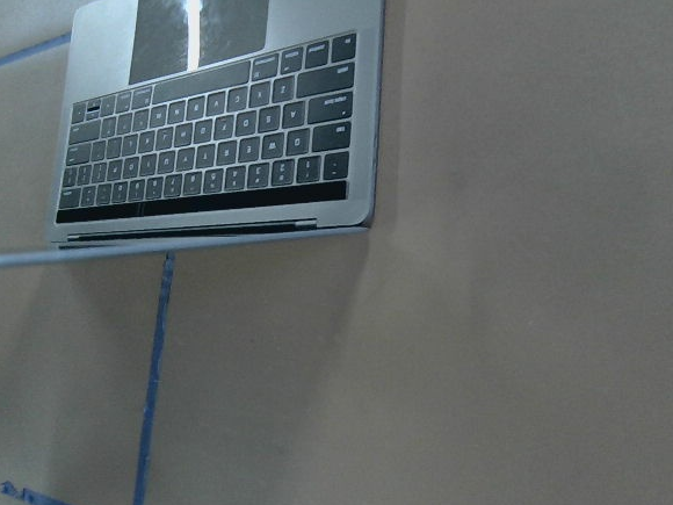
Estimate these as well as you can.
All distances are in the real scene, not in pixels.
| distance from the point at (570,195) to the point at (291,369) | 17.6 cm |
| Euclidean distance the point at (110,312) to the point at (296,121) | 20.3 cm |
| the point at (194,484) depth value | 33.3 cm |
| depth to the point at (110,312) | 40.0 cm |
| larger camera distance the point at (261,337) or the point at (111,293) | The point at (111,293) |
| farther one between the point at (291,369) and the point at (570,195) | The point at (291,369) |
